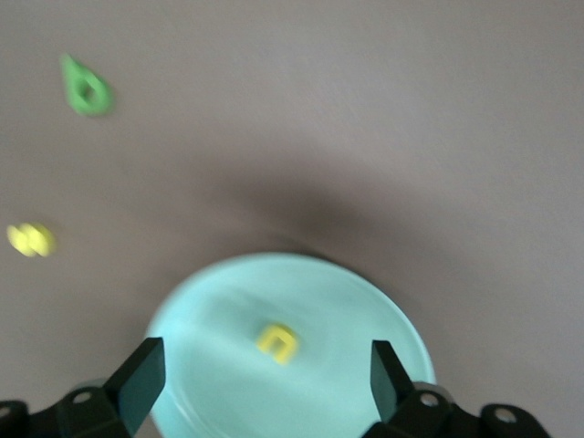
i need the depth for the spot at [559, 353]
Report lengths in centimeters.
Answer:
23.8 cm
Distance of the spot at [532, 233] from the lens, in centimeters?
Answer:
22.4 cm
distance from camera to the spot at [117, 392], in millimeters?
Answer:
112 mm
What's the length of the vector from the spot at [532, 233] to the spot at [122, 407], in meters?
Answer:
0.241 m
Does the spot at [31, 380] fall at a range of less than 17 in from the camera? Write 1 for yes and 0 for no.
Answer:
1
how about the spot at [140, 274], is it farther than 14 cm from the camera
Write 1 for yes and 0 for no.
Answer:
1
